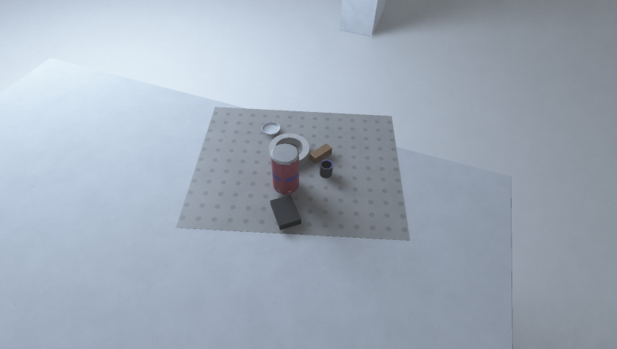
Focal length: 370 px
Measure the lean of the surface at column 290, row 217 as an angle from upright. 89 deg.
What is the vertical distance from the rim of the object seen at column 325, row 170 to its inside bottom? 3 cm.
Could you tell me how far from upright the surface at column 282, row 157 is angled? 89 deg.
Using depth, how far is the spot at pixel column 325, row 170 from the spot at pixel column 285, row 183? 12 cm.
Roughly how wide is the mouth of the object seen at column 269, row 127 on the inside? 5 cm.
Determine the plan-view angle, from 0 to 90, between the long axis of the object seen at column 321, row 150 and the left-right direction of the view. 41 deg.
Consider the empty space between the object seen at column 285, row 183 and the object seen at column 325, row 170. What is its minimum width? 6 cm.
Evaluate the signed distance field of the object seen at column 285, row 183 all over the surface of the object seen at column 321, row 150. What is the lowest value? 7 cm.
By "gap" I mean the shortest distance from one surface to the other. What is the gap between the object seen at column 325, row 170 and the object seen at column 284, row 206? 11 cm.
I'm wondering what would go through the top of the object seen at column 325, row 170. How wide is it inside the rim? 3 cm.
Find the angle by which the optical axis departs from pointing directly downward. 40 deg.
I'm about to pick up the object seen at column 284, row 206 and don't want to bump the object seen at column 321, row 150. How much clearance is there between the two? 13 cm.
